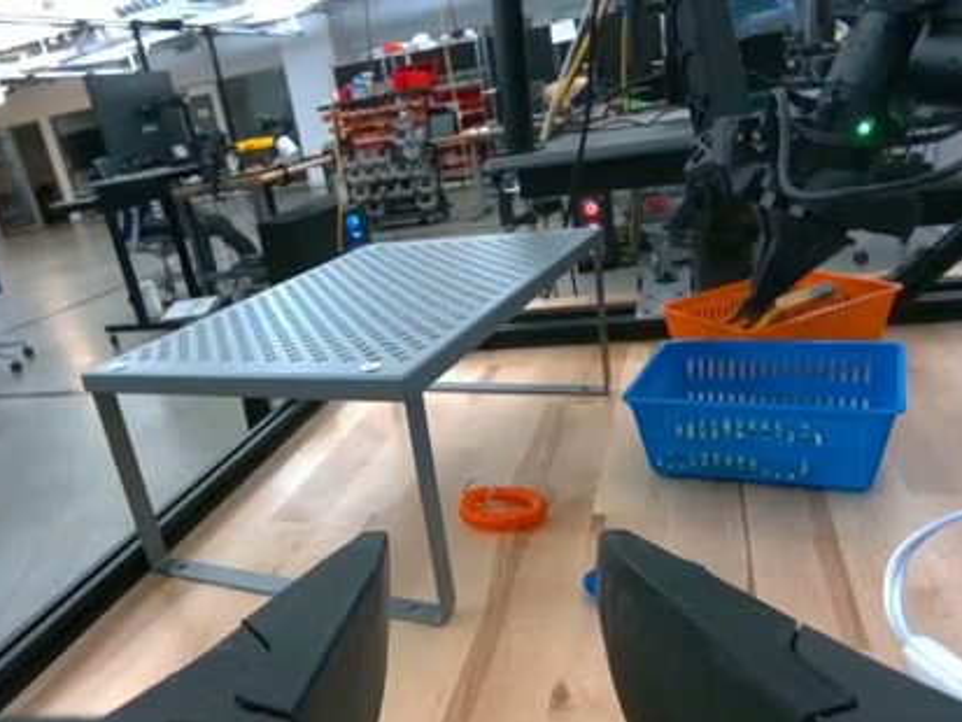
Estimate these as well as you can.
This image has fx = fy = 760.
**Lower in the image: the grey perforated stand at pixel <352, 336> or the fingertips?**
the fingertips

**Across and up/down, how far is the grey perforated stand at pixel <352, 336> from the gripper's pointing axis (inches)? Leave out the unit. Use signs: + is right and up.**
(-2.1, -1.5)

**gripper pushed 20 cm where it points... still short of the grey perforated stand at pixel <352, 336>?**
yes

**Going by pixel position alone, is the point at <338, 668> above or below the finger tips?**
below

